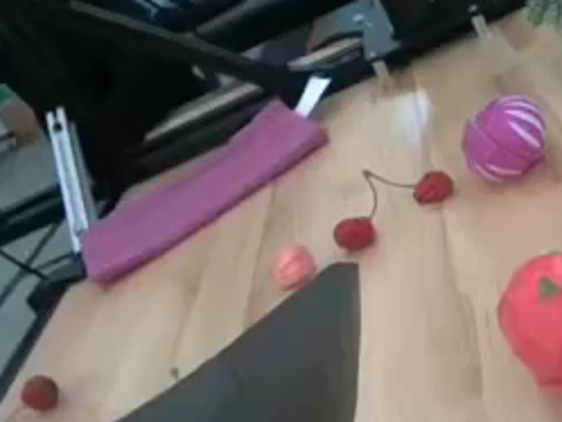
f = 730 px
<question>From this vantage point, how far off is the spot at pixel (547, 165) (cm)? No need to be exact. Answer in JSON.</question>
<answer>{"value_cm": 43}</answer>
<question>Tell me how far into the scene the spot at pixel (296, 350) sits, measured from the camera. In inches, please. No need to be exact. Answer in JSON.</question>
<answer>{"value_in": 3}</answer>
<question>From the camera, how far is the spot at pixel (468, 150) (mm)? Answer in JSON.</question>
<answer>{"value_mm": 448}</answer>
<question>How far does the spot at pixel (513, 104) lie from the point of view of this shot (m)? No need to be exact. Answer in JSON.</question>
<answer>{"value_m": 0.43}</answer>
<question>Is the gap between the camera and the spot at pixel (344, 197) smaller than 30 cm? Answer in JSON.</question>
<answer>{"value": false}</answer>
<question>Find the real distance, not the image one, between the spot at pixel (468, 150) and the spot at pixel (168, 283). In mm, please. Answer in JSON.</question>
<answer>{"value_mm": 252}</answer>
